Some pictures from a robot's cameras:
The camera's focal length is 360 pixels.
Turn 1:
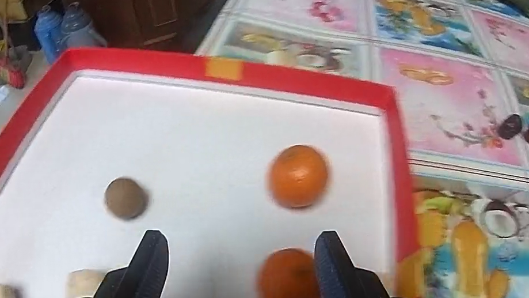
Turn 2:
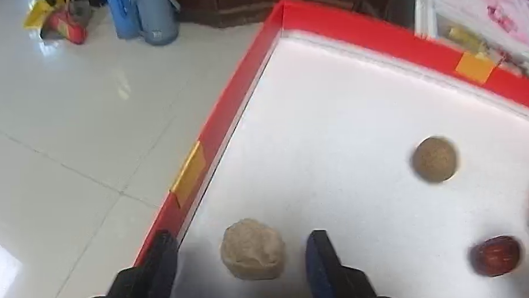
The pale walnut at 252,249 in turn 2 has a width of 1.0 inches.
